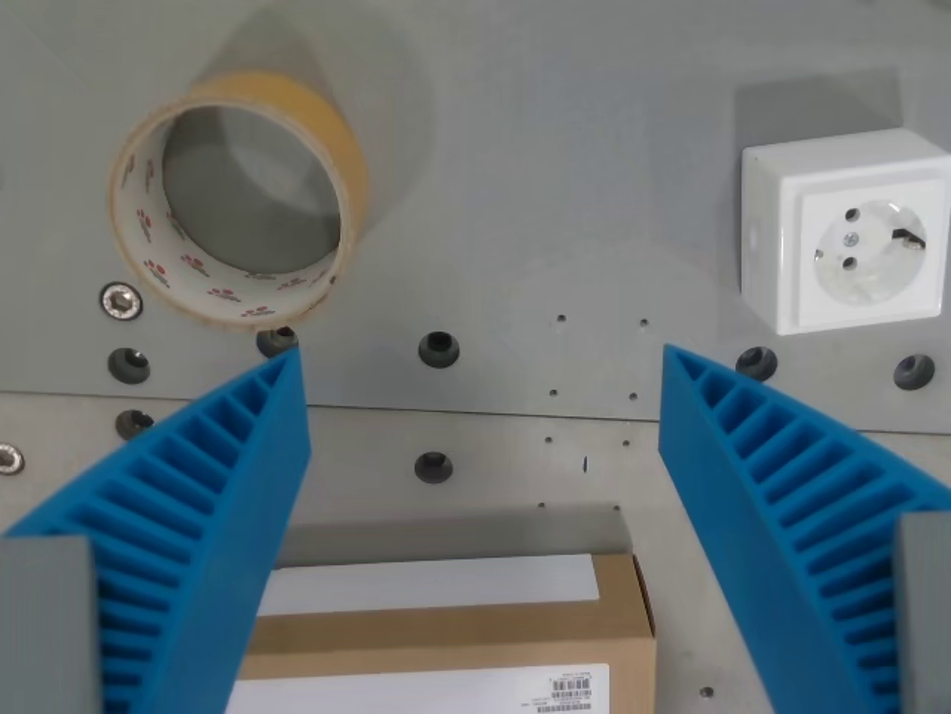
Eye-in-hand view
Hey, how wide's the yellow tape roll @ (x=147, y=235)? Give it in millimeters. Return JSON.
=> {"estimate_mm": 83}
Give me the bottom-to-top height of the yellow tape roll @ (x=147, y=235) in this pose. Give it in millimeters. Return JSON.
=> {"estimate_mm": 50}
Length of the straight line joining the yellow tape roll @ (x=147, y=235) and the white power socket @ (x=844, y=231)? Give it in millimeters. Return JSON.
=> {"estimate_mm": 261}
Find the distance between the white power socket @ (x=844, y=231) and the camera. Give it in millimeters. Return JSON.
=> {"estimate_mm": 339}
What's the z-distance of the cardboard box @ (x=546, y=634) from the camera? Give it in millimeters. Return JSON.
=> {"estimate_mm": 393}
